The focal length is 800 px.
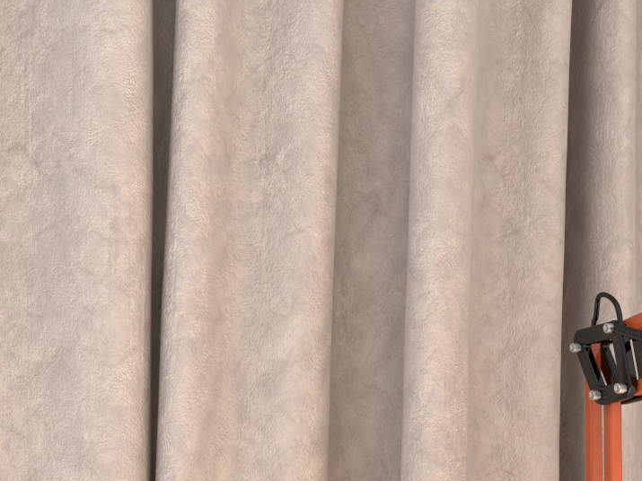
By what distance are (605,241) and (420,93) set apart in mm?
200

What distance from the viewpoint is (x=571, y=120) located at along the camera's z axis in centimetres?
71

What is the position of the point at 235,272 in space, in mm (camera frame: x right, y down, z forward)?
(-66, 25, 617)

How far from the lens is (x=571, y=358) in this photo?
0.70 metres

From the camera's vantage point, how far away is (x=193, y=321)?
58 centimetres

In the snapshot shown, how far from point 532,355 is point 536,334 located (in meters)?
0.02

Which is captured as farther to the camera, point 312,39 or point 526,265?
point 526,265

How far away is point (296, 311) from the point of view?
0.61 m

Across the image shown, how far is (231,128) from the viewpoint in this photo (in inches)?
24.2

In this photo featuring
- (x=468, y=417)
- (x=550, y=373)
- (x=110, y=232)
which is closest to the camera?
(x=110, y=232)

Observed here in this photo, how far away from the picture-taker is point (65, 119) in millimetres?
569

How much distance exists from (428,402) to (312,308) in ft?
0.37

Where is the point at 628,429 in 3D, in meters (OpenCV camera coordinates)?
(0.25, 0.15, 0.64)

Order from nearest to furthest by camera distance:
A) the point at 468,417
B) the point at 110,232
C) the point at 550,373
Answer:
the point at 110,232 < the point at 468,417 < the point at 550,373

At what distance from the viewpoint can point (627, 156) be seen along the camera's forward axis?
2.12 feet

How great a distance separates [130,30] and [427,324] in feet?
0.99

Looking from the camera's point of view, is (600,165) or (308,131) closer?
(308,131)

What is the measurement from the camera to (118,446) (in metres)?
0.57

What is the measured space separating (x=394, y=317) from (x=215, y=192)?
20 cm

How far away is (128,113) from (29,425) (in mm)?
240

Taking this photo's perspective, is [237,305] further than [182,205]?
Yes

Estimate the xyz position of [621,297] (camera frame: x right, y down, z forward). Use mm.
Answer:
(242, 46, 641)

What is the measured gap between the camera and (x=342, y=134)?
0.68m
